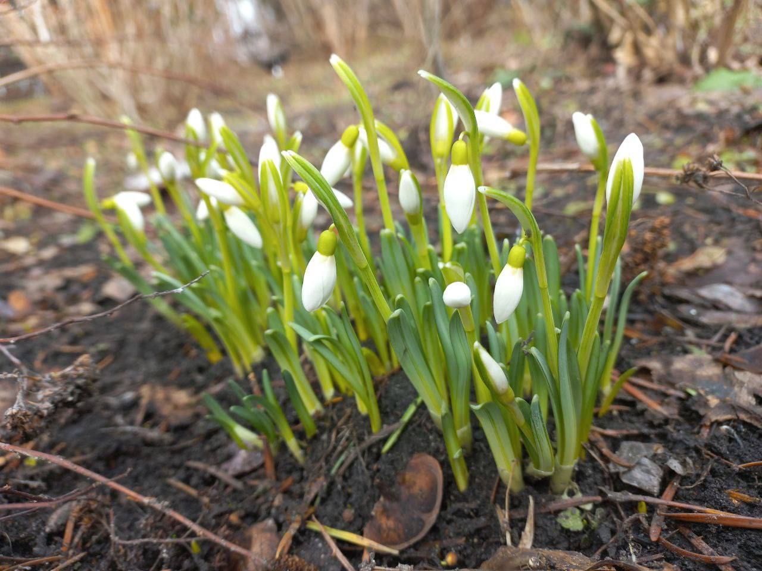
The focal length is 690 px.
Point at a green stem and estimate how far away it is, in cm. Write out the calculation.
Location: (593, 234)
Edges: (587, 300), (603, 171)
Size in the image = √((603 - 587)² + (300 - 171)²) = 130 px
True size ≈ 4.3 cm
Distance = focal length · true size / size in the image = 690 · 4.3 / 130 = 22.8 cm
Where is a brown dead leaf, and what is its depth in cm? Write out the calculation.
Location: (408, 505)
Edges: (383, 543), (436, 461)
Size in the image = √((436 - 383)² + (543 - 461)²) = 98 px
True size ≈ 3.3 cm
Distance = focal length · true size / size in the image = 690 · 3.3 / 98 = 23.2 cm
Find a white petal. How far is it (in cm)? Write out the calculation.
Location: (636, 160)
Edges: (606, 201), (634, 133)
Size in the image = √((634 - 606)² + (201 - 133)²) = 74 px
True size ≈ 2.0 cm
Distance = focal length · true size / size in the image = 690 · 2.0 / 74 = 18.6 cm
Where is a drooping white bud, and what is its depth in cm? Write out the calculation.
Location: (459, 189)
Edges: (459, 141), (459, 233)
Size in the image = 233 - 141 = 92 px
True size ≈ 2.6 cm
Distance = focal length · true size / size in the image = 690 · 2.6 / 92 = 19.5 cm
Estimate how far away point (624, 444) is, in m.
0.233
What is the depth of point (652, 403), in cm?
24.6
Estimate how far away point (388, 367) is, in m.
0.266
